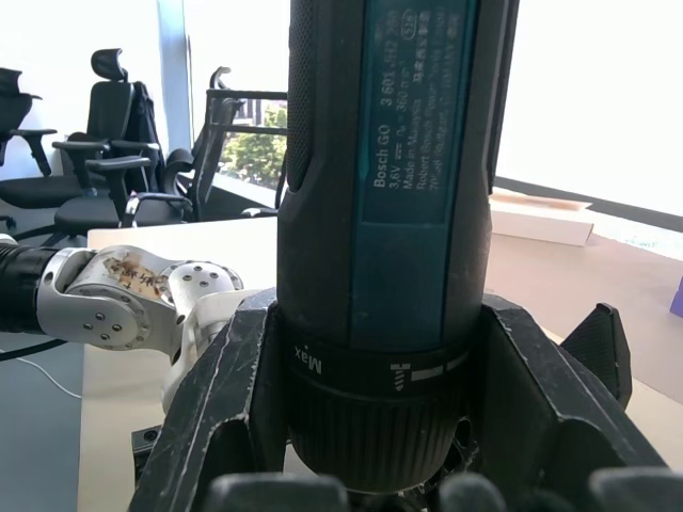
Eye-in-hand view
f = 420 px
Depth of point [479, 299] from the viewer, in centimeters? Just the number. 7.4
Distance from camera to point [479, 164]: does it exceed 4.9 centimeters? Yes.
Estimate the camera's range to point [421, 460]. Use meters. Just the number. 0.077
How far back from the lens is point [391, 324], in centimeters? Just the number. 6.6
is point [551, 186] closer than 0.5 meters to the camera No.
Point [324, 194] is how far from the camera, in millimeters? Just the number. 64
